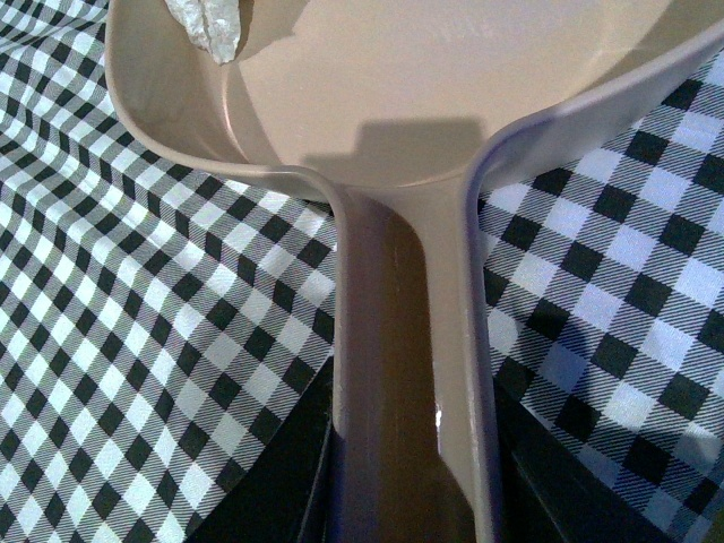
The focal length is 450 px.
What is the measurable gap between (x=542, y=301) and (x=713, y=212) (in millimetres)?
56

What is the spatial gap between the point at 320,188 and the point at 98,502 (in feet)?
0.52

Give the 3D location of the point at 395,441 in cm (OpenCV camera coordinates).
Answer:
(0.7, 3.1, 8.5)

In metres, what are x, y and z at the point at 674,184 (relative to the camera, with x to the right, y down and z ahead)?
(0.096, -0.028, 0.137)

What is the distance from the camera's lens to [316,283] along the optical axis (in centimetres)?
16.7

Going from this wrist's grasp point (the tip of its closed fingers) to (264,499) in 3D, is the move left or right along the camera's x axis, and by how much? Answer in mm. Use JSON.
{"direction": "left", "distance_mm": 23}

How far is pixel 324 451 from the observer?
7.4 centimetres

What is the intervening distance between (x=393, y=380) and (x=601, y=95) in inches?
2.68

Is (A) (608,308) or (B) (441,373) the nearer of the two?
(B) (441,373)

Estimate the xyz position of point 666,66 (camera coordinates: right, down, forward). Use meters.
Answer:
(0.058, -0.040, 0.085)

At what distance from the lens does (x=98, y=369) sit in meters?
0.19

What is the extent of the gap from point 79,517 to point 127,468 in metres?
0.03

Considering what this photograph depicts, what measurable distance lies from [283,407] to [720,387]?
131 mm

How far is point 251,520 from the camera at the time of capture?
2.38 inches

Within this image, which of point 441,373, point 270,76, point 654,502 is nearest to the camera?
point 441,373

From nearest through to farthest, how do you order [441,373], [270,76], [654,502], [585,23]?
[441,373], [654,502], [585,23], [270,76]

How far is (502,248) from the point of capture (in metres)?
0.15

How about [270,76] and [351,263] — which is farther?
[270,76]

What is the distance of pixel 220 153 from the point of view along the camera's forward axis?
178 millimetres

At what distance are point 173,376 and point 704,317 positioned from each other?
0.587 feet

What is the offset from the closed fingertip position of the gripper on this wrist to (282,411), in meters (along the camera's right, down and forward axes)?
(-0.036, 0.025, 0.055)

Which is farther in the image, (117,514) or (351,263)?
(117,514)

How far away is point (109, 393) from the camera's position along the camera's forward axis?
18.5 centimetres

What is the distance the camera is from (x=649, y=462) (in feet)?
0.41

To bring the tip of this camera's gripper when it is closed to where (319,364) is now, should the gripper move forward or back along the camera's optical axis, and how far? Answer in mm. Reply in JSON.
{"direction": "forward", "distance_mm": 56}

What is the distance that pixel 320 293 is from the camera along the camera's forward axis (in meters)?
0.17

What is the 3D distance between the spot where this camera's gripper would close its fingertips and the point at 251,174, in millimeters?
60
